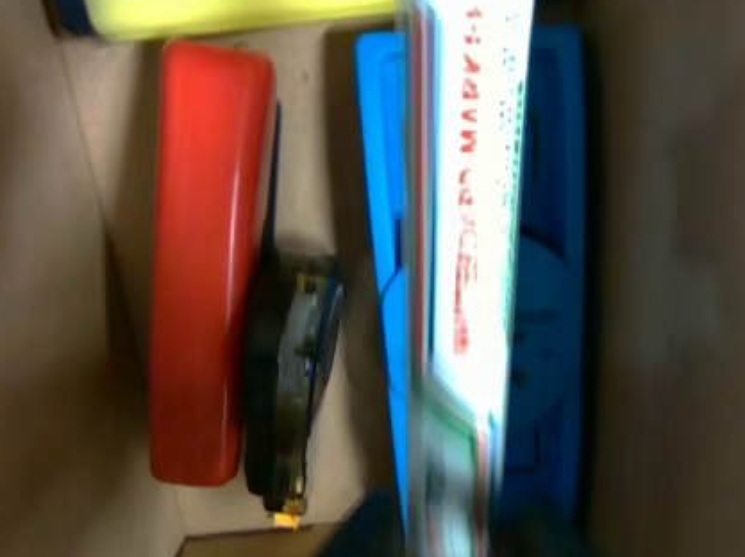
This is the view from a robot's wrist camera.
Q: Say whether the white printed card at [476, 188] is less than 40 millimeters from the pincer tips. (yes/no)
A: no
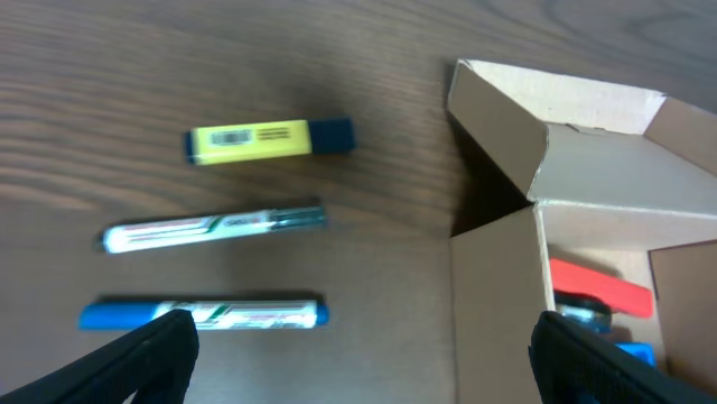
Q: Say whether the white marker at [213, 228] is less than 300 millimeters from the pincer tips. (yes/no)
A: yes
